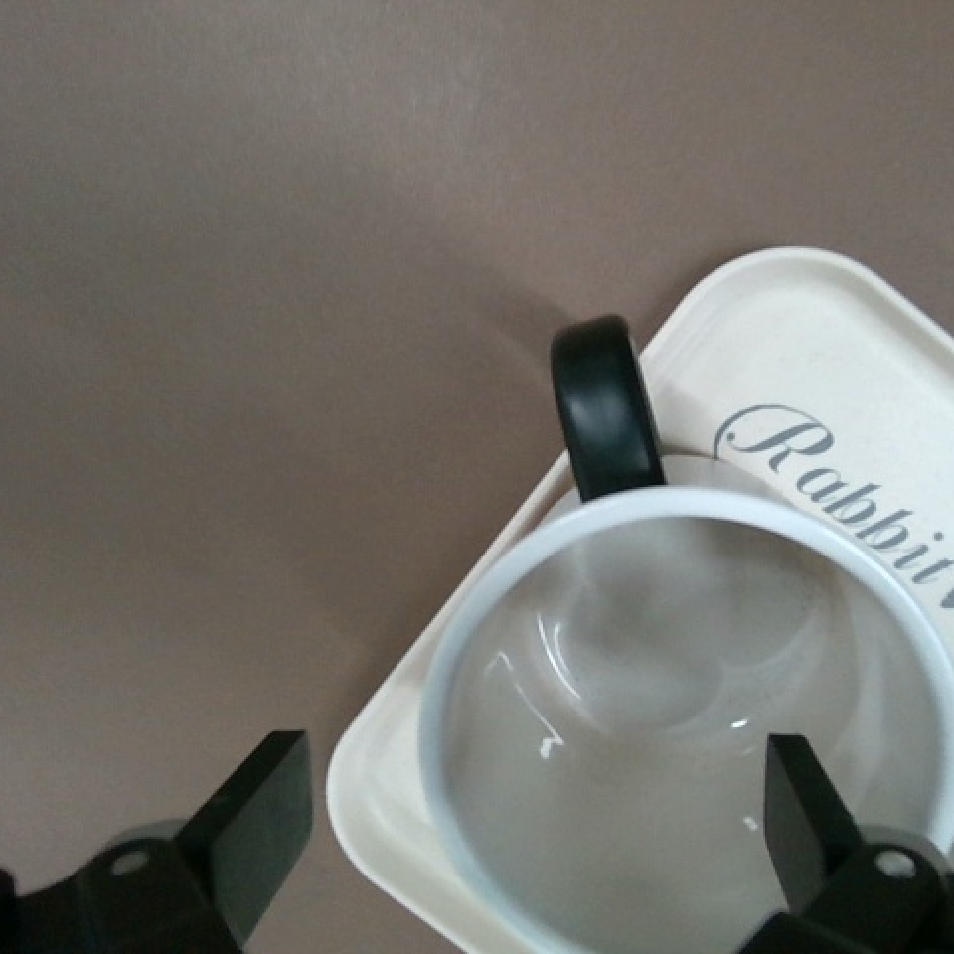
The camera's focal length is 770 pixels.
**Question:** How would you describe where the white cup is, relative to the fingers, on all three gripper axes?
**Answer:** Right 0.036 meters; up 0.021 meters; forward 0.053 meters

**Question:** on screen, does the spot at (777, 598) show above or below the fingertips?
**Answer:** Above

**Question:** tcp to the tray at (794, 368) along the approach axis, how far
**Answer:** About 0.047 meters

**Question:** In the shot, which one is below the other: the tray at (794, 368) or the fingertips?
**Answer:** The fingertips

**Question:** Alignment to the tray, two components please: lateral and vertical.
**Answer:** Right 0.065 meters; up 0.089 meters

